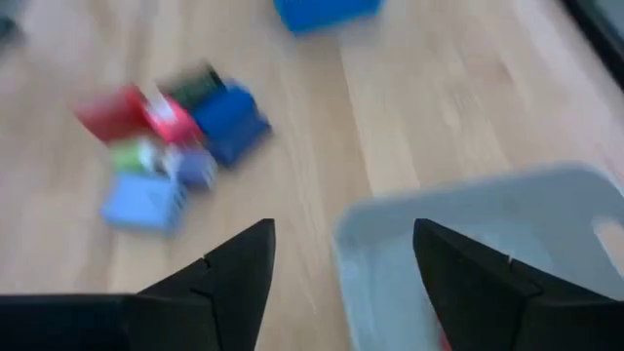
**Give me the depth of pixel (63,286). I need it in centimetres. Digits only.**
26.7

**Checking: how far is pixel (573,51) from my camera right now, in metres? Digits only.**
0.383

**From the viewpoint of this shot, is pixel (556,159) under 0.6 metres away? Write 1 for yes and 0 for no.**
1

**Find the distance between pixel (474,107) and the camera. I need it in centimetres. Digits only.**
34.8

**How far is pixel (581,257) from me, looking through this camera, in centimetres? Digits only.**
25.2

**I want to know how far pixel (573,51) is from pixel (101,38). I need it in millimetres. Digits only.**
599

